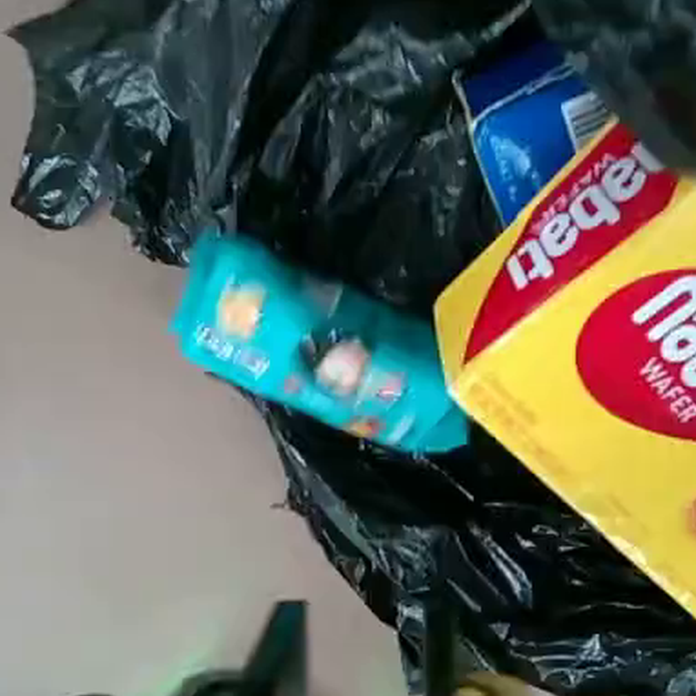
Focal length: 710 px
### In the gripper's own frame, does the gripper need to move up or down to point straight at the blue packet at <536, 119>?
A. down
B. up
B

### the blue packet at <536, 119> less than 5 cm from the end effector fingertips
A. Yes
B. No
B

